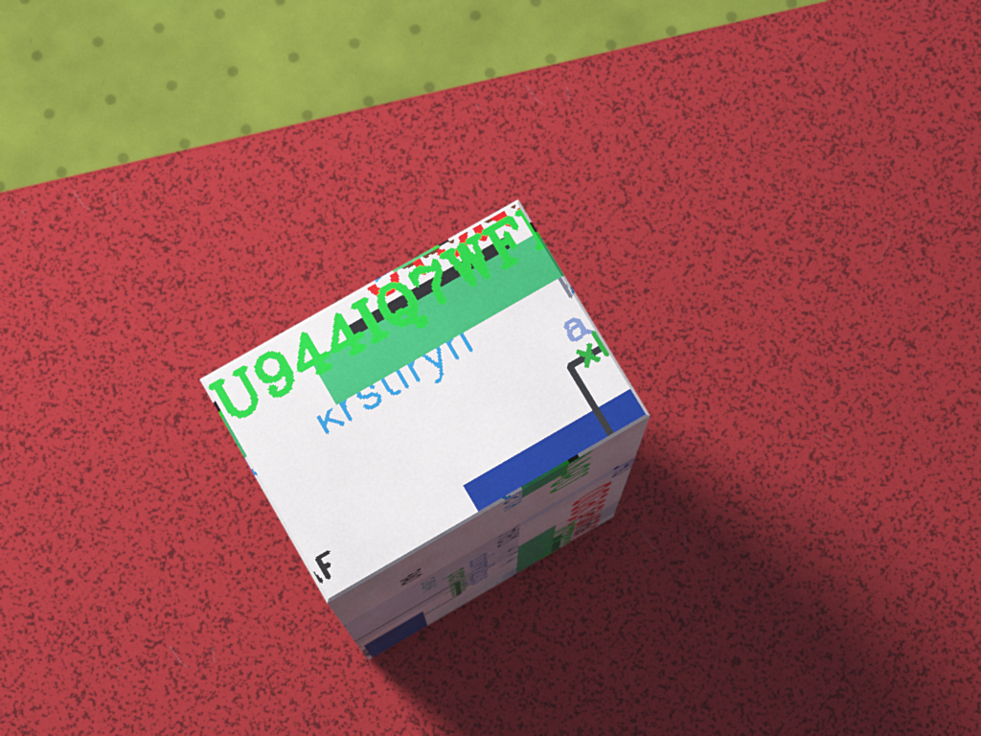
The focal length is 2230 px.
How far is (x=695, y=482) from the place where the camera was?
73.3cm

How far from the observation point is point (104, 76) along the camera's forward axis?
1442 mm

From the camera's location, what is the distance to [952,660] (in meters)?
0.72

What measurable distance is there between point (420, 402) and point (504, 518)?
0.05 m

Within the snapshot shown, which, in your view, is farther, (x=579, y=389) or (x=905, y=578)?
(x=905, y=578)

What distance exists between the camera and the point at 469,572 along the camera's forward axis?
0.65 meters

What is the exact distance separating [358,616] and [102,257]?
7.98 inches

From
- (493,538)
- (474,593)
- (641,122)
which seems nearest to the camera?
(493,538)

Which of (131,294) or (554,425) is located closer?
(554,425)

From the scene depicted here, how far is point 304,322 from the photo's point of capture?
1.838 feet

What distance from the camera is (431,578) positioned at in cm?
61.5

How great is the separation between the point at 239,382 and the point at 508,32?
3.020 ft

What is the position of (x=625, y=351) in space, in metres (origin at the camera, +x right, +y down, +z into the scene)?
(0.045, -0.006, 0.743)

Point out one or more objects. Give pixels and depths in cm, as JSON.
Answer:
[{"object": "box", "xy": [436, 428], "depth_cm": 55.4}]

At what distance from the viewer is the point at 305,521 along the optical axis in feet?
1.80

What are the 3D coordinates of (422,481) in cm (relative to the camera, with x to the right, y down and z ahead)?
(-1.7, 2.8, 55.2)

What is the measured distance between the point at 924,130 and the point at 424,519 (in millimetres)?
290

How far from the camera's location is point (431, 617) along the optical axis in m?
0.71
